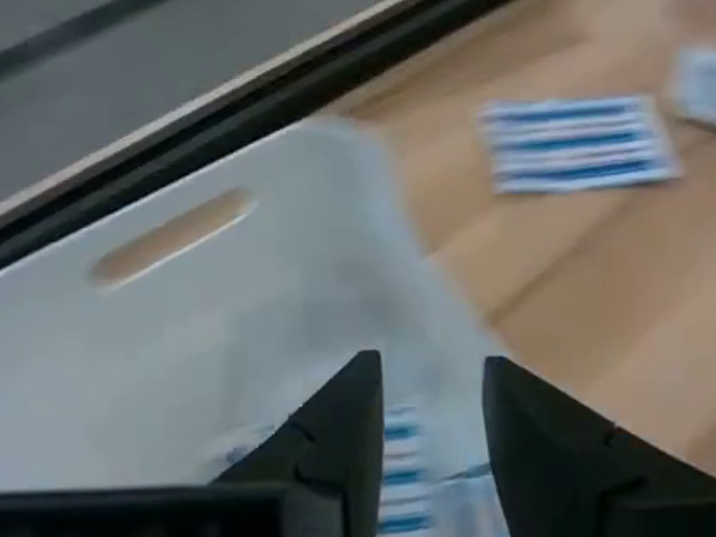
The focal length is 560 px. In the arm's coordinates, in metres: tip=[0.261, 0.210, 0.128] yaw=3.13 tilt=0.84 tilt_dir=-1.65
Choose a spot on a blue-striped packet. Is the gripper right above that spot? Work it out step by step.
Blue-striped packet: at (402, 481)
Going straight down, the gripper lands at: (395, 472)
Gap right in the picture: about 0.003 m
Gap up in the picture: about -0.003 m
Picture right, in the arm's axes = (cos(yaw), sin(yaw)) = (cos(3.13), sin(3.13)) = (-1.000, 0.012)
Picture up, in the arm's axes = (-sin(yaw), cos(yaw)) = (-0.012, -1.000)
Move = gap right * picture right + gap up * picture up = 0.003 * (-1.000, 0.012) + (-0.003) * (-0.012, -1.000) = (-0.003, 0.003) m
New position = tip + move = (0.261, 0.210) + (-0.003, 0.003) = (0.258, 0.213) m
Length of the move = sqrt((-0.003)^2 + 0.003^2) = 0.004 m
Lined up (within 0.02 m)? 0.004 < 0.02, so yes
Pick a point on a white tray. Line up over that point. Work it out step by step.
White tray: at (162, 338)
Going straight down, the gripper lands at: (395, 472)
Gap right in the picture: about -0.093 m
Gap up in the picture: about 0.048 m
Picture right, in the arm's axes = (cos(yaw), sin(yaw)) = (cos(3.13), sin(3.13)) = (-1.000, 0.012)
Picture up, in the arm's axes = (-sin(yaw), cos(yaw)) = (-0.012, -1.000)
Move = gap right * picture right + gap up * picture up = -0.093 * (-1.000, 0.012) + 0.048 * (-0.012, -1.000) = (0.092, -0.049) m
New position = tip + move = (0.261, 0.210) + (0.092, -0.049) = (0.353, 0.161) m
Length of the move = sqrt(0.092^2 + (-0.049)^2) = 0.104 m
Already lined up (within 0.02 m)? 0.104 >= 0.02, so no
